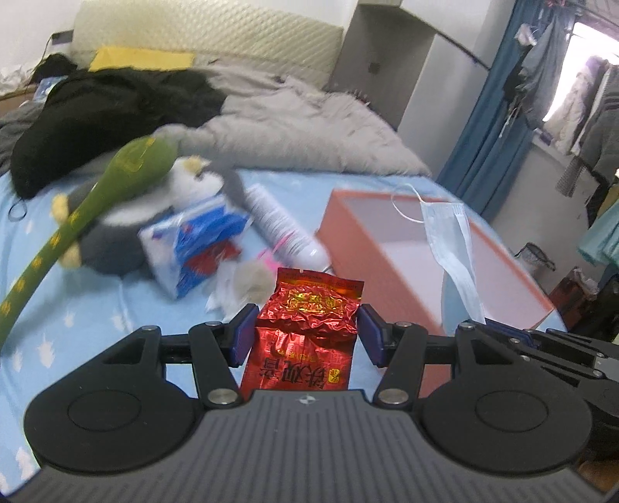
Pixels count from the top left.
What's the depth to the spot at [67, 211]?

I'd say 31.2 cm.

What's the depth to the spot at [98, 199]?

I'd say 29.2 cm.

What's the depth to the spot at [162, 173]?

I'd say 35.1 cm.

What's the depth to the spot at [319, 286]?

I'd say 16.0 cm.

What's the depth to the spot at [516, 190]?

I'd say 191.4 cm.

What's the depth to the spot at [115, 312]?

I'd say 30.0 cm.

